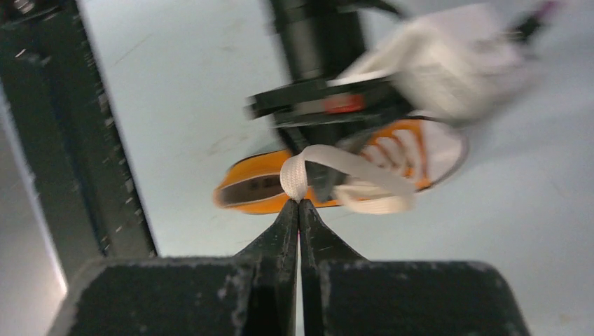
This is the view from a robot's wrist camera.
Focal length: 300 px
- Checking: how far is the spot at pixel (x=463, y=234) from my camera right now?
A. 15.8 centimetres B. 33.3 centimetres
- B
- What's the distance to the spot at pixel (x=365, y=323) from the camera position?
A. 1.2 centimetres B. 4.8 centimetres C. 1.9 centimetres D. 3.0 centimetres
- D
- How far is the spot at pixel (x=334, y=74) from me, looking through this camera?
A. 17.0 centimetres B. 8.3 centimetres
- A
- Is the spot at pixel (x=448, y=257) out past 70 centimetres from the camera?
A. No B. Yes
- A
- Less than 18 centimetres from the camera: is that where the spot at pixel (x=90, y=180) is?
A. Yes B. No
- B
